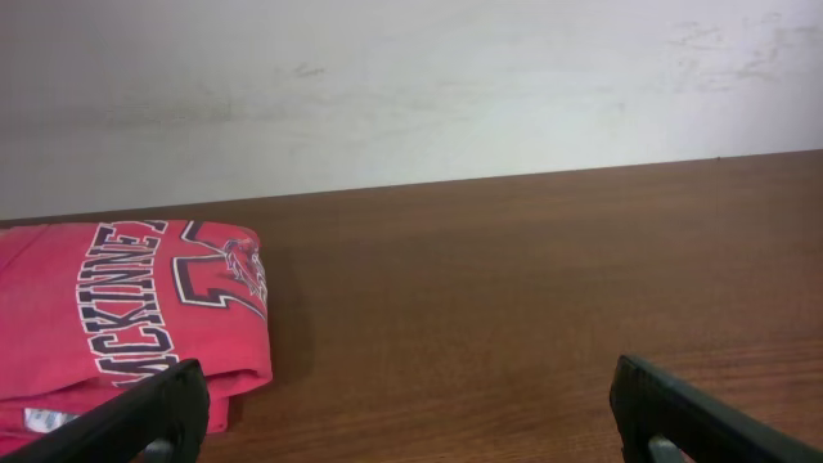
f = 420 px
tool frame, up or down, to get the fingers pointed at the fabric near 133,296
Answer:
Go down.
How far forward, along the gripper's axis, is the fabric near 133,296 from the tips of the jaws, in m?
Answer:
Something like 0.163 m.
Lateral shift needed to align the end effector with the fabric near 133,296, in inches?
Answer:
Should be 7.5 in to the left.
